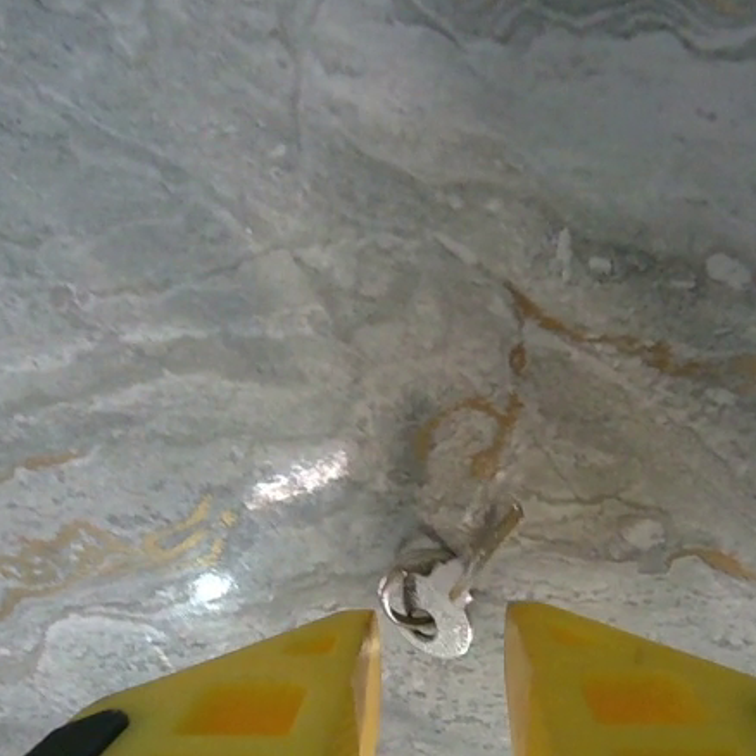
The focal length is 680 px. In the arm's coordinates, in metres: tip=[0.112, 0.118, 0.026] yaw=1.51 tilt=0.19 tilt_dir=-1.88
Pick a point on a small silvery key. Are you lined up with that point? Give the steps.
Small silvery key: at (432, 580)
Where the gripper would land: (461, 566)
Offset right in the picture ≈ -0.005 m
Offset up in the picture ≈ -0.002 m
Picture right, in the arm's axes = (cos(yaw), sin(yaw)) = (cos(1.51), sin(1.51)) = (0.061, 0.998)
Picture up, in the arm's axes = (-sin(yaw), cos(yaw)) = (-0.998, 0.061)
Move = offset right × picture right + offset up × picture up = -0.005 × (0.061, 0.998) + (-0.002) × (-0.998, 0.061) = (0.002, -0.005) m
Target = tip + move = (0.112, 0.118) + (0.002, -0.005) = (0.114, 0.113) m
Length of the move = √(0.002² + (-0.005)²) = 0.005 m
Lined up (within 0.02 m)? 0.005 < 0.02, so yes
